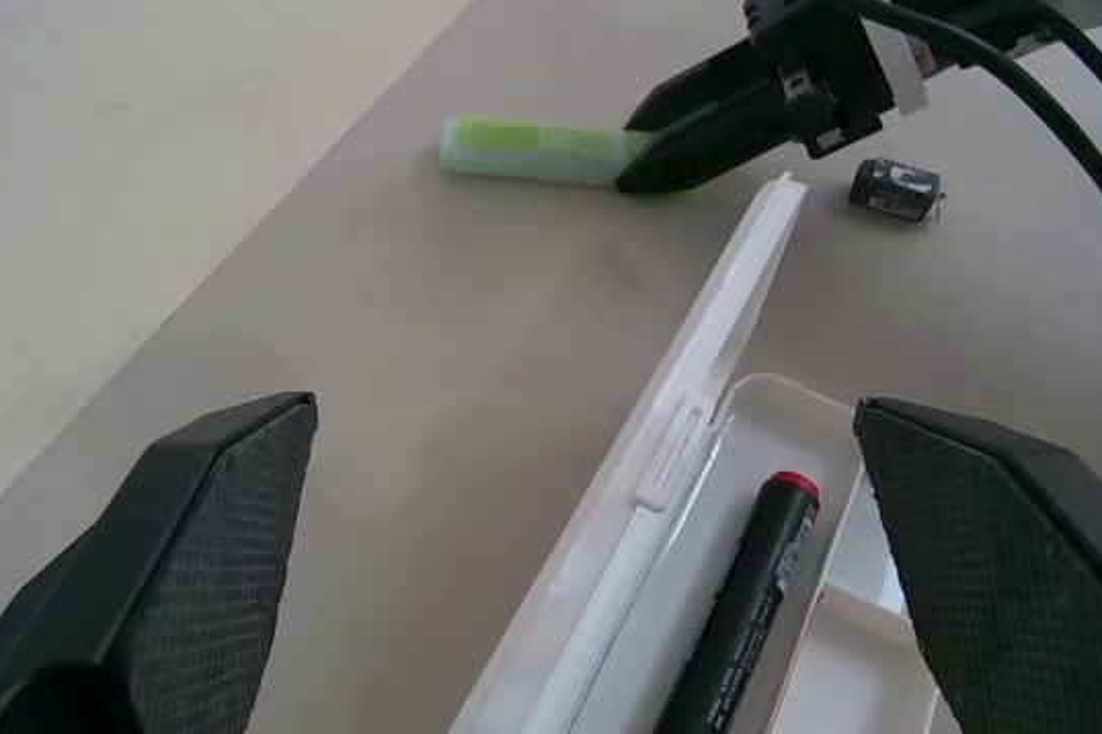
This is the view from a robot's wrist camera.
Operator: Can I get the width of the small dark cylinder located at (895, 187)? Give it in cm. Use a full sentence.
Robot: Edge to edge, the small dark cylinder located at (895, 187) spans 2.0 cm.
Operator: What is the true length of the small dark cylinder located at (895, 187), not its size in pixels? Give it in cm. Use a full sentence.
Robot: The physical length of the small dark cylinder located at (895, 187) comes to roughly 3.2 cm.
